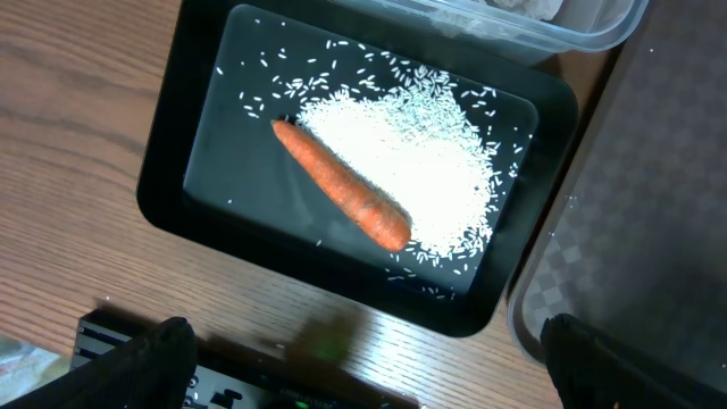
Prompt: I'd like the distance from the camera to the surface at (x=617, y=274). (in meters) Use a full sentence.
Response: The range from the camera to the surface at (x=617, y=274) is 0.28 m.

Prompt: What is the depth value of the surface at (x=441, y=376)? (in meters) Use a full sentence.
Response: The surface at (x=441, y=376) lies at roughly 0.31 m from the camera.

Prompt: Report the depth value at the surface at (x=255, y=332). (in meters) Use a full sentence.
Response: The depth of the surface at (x=255, y=332) is 0.32 m.

